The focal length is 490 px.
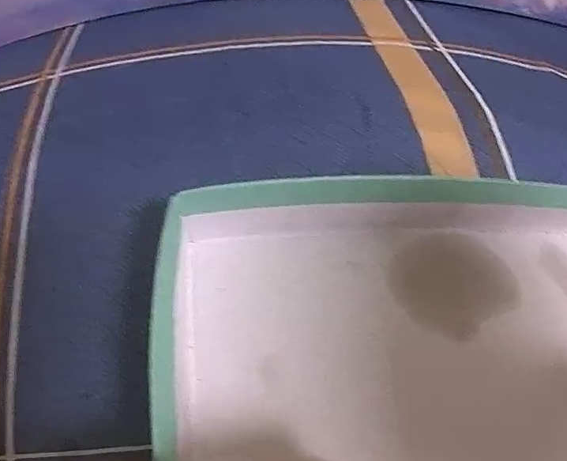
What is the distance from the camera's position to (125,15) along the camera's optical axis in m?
0.318

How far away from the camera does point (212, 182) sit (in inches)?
8.67

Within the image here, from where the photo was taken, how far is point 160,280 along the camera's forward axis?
16.1 cm

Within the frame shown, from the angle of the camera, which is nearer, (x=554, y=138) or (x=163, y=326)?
(x=163, y=326)

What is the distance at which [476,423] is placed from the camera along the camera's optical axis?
0.532ft

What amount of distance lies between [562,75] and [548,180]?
0.131 meters

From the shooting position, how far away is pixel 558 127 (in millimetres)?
262

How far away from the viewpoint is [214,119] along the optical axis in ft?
0.802

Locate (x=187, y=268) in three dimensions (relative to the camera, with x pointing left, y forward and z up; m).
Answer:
(0.038, 0.192, -0.014)

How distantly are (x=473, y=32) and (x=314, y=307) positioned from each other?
0.258m

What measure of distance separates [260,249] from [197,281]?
0.096 feet

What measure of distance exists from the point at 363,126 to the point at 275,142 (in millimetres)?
45

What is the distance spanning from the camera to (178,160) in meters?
0.228

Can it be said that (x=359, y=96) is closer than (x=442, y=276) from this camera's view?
No

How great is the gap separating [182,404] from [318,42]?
0.754 feet

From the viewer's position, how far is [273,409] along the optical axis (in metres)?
0.164

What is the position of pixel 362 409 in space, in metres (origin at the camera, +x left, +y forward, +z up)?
(-0.029, 0.164, -0.064)

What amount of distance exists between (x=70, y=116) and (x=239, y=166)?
106mm

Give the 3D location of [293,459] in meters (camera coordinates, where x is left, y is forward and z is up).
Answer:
(-0.003, 0.154, -0.078)

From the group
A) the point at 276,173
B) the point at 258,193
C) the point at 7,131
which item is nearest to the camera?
the point at 258,193

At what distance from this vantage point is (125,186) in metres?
0.220

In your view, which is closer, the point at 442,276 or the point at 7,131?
the point at 442,276

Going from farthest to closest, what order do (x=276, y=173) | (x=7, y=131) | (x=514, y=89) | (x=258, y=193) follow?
(x=514, y=89)
(x=7, y=131)
(x=276, y=173)
(x=258, y=193)
